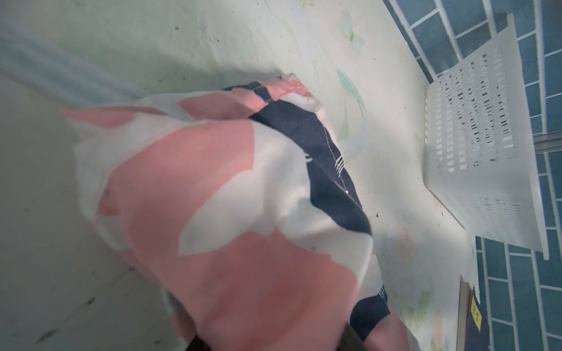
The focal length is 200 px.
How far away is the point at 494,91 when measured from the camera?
262 millimetres

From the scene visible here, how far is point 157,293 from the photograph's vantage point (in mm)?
89

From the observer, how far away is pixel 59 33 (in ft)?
0.254

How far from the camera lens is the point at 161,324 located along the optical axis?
0.088 metres

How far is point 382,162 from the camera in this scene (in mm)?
232

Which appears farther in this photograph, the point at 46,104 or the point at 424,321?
the point at 424,321

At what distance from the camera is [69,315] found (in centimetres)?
7.2

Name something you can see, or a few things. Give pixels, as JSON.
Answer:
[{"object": "fabric", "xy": [243, 197]}]

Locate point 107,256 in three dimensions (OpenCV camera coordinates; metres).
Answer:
(-0.069, 0.027, 0.080)

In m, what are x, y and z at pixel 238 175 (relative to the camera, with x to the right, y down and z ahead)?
(-0.015, -0.003, 0.079)

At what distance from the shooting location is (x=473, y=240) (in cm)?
49.3

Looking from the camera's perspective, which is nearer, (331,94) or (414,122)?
(331,94)

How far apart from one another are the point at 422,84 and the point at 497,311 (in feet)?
1.837

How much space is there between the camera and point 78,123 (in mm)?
76

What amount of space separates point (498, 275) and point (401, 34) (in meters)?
0.599

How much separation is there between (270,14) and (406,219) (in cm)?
26.2

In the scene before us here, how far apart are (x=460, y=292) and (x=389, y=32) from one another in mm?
449

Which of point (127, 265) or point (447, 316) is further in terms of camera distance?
point (447, 316)
